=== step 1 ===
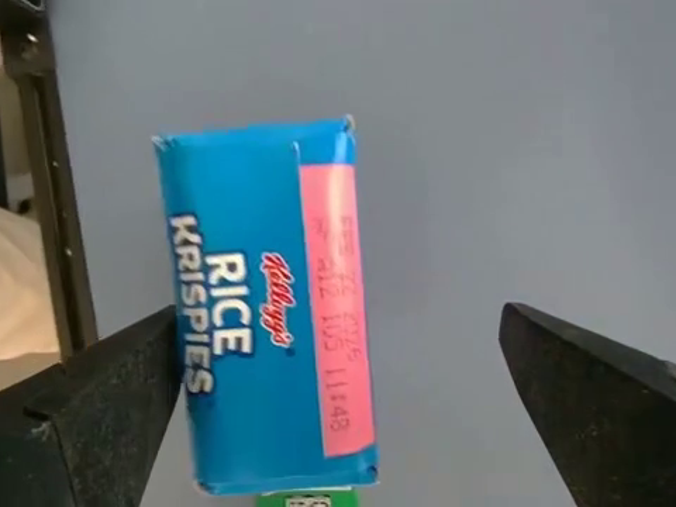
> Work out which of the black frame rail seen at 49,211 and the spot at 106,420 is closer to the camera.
the spot at 106,420
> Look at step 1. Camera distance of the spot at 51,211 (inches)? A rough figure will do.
8 in
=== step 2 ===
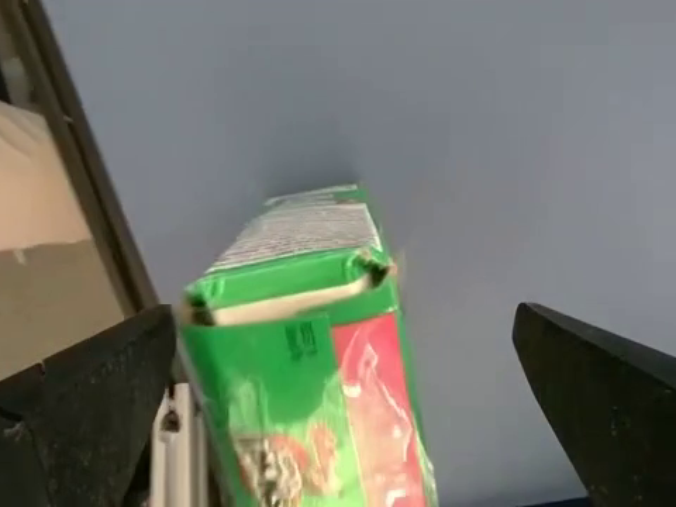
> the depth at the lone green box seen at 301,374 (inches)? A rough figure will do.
3 in
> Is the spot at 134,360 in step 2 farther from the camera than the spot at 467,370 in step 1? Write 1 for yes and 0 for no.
0
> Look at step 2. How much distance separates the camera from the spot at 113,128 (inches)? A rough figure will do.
8 in
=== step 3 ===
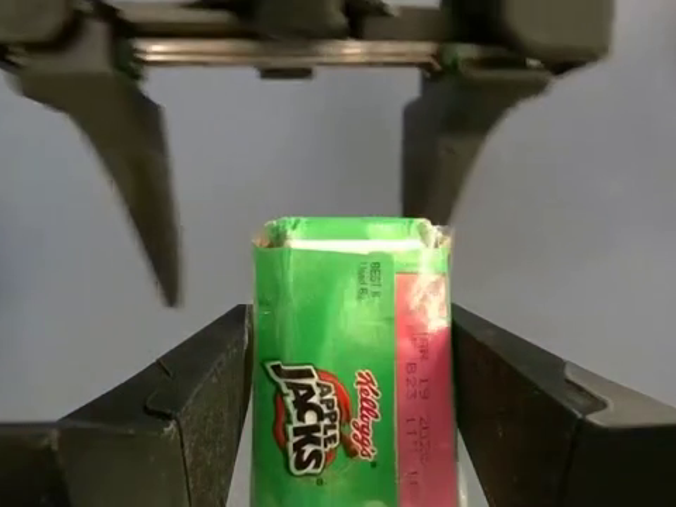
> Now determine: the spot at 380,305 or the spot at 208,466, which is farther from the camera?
the spot at 380,305
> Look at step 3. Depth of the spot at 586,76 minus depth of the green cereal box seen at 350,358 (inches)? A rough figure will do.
10 in
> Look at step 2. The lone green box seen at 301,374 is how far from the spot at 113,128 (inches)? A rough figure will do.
6 in
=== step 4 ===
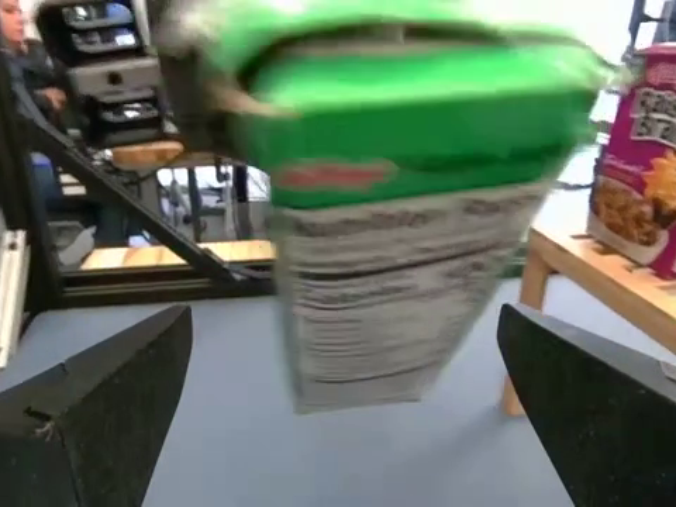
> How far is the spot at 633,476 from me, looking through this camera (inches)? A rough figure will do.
3 in
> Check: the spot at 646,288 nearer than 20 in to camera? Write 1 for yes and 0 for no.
1
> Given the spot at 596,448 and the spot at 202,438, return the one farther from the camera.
the spot at 202,438
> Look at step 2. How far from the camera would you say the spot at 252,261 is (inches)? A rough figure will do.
3 in
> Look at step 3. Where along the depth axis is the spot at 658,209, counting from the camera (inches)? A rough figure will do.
13 in
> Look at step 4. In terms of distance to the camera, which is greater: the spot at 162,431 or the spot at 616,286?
the spot at 616,286
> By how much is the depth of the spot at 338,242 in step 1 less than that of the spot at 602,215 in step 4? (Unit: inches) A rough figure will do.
9 in
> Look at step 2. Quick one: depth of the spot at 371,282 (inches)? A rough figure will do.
3 in
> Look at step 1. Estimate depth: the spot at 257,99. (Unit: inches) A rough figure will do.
8 in
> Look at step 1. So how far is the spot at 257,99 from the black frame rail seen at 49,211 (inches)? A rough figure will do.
4 in
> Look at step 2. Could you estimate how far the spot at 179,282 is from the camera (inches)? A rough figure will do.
8 in
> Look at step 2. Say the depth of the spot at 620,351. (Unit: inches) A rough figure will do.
3 in
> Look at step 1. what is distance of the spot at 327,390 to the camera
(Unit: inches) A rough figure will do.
3 in
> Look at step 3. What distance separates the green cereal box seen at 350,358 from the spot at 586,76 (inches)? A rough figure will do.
13 in
